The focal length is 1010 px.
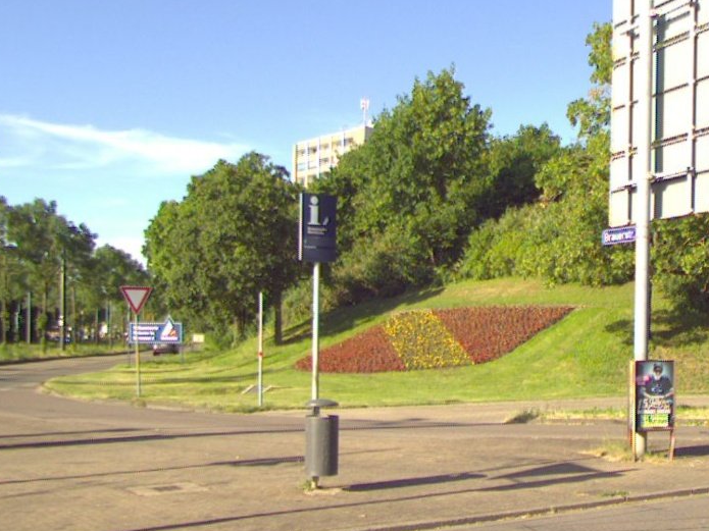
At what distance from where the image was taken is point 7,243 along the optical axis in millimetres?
59153

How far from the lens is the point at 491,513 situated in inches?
351

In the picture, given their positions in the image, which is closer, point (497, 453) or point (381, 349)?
point (497, 453)

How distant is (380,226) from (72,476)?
43963 mm

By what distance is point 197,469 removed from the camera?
1215 centimetres

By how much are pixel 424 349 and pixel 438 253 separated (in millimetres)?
12786

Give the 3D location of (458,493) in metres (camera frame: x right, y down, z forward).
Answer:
(1.04, 2.17, 9.86)

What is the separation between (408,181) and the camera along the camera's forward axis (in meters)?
48.5

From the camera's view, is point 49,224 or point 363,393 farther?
point 49,224

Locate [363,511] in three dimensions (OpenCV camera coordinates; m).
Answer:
(0.09, 2.09, 8.86)

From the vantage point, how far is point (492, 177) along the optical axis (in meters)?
52.0

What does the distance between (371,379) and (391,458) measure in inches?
790

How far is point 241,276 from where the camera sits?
42.6 meters

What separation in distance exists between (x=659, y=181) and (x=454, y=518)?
6465mm

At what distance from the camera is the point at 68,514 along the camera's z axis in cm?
929

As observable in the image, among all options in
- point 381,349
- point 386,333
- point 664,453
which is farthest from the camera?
point 386,333

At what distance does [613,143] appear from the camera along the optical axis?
14311 mm

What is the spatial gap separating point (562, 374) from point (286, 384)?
28.7 ft

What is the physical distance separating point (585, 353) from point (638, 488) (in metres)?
24.0

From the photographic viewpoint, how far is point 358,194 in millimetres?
50120

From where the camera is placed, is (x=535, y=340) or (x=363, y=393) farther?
(x=535, y=340)

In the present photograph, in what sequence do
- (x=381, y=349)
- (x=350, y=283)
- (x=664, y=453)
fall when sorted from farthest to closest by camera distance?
(x=350, y=283) > (x=381, y=349) > (x=664, y=453)

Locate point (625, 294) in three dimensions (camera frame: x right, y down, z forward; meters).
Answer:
(10.67, 1.05, 38.87)
